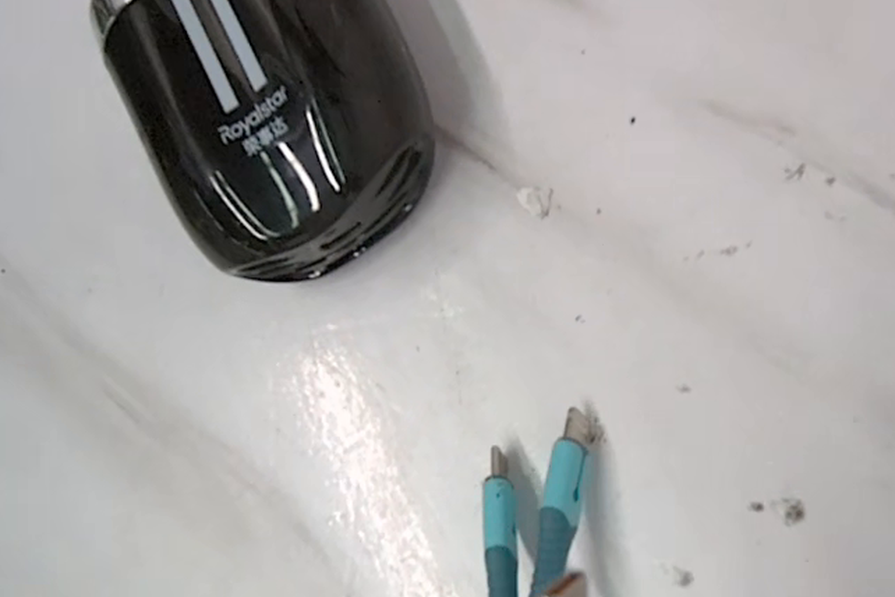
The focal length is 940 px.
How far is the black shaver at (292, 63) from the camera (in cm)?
17.9
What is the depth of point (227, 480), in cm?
20.2
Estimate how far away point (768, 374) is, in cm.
17.3
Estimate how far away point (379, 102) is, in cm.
17.3
